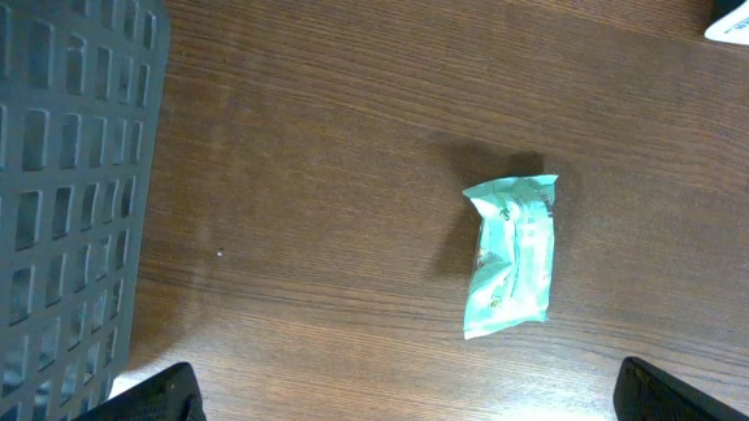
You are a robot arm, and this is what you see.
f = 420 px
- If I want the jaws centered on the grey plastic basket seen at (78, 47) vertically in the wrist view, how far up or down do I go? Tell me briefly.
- About 6.4 cm up.
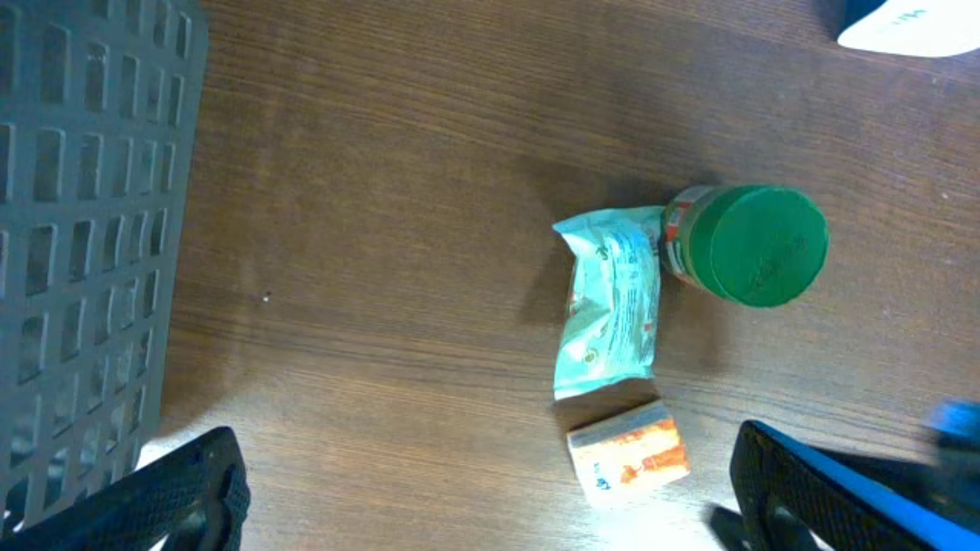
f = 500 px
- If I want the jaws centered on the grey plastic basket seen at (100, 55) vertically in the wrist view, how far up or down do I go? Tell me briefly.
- About 6.4 cm up.
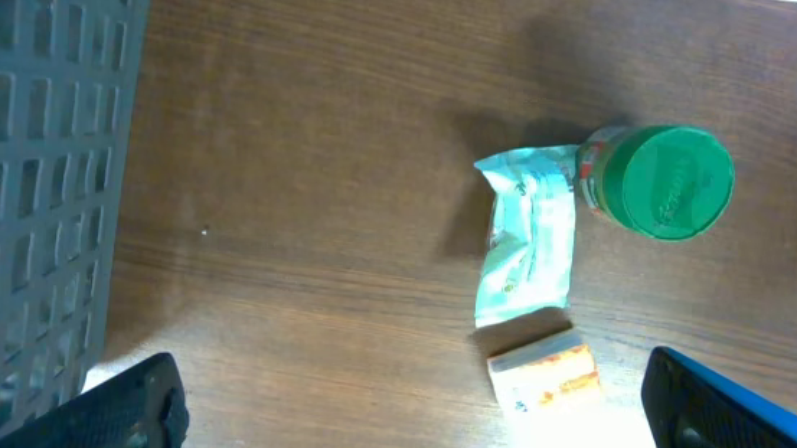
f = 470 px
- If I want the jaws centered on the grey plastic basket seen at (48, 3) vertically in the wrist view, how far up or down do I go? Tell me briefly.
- About 6.4 cm up.
